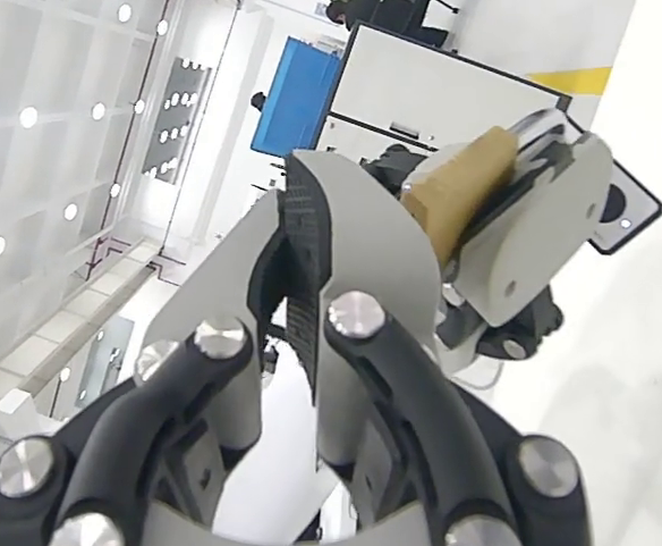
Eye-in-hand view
Prompt: what depth is the spot at pixel (105,265) at
Response: 22.2 feet

Prompt: Which is closer: the spot at pixel (576,1), the spot at pixel (51,45)?
Response: the spot at pixel (576,1)

Prompt: I'd like the distance from the camera to the spot at pixel (133,242).
Response: 22.2 feet

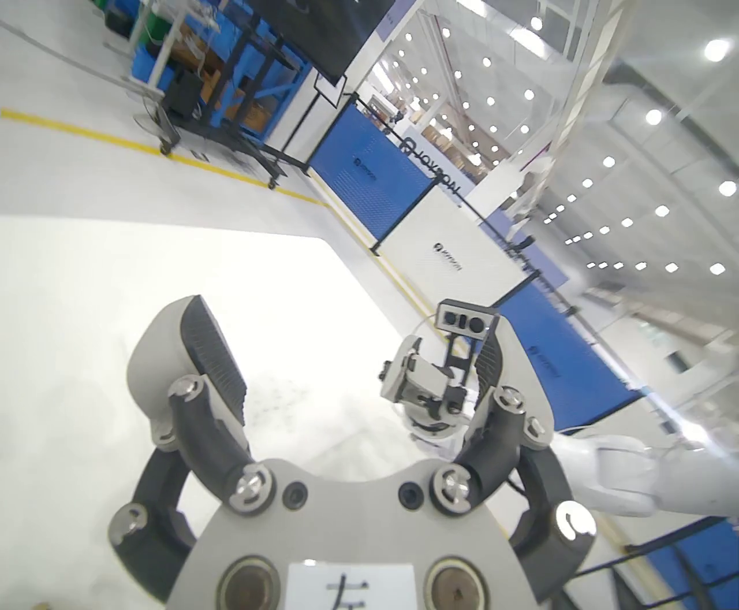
Prompt: what depth is the spot at pixel (532,112) at
Response: 15.6 feet

Prompt: Which is closer: the spot at pixel (167,52), the spot at pixel (579,147)?
Response: the spot at pixel (167,52)

Prompt: I'd like the distance from the camera to the spot at pixel (197,53).
Response: 7.5 feet

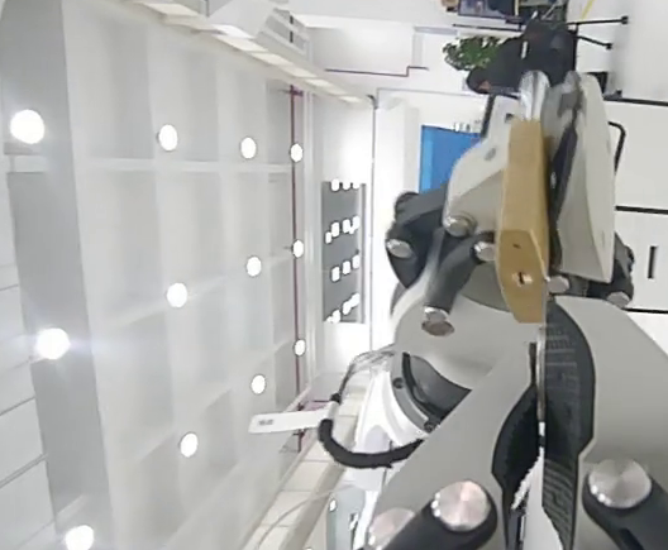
Prompt: what depth is the spot at pixel (310,320) at
Response: 23.7 feet

Prompt: Which is closer: the spot at pixel (56,511), the spot at pixel (187,243)?
Response: the spot at pixel (56,511)

Prompt: I'd like the distance from the camera to the spot at pixel (75,482).
Response: 15.7 feet

